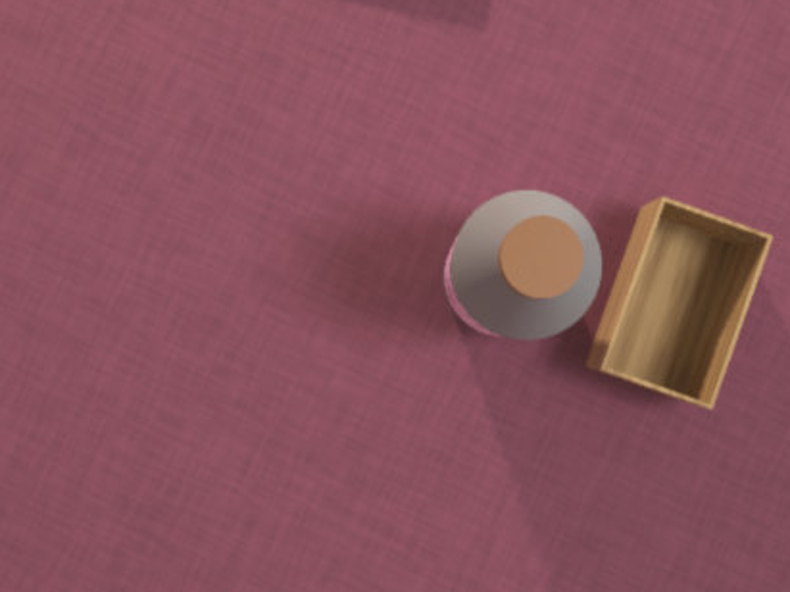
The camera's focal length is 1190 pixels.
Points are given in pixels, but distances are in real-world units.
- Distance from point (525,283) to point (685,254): 21.4 centimeters
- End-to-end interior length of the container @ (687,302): 8.4 centimeters
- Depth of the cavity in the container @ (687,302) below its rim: 5.1 centimeters
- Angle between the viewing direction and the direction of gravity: 2°
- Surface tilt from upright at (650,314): 90°
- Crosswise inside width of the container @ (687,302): 5.2 centimeters
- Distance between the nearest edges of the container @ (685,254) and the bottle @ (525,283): 2.5 centimeters
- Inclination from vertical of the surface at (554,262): 90°
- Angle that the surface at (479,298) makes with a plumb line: 25°
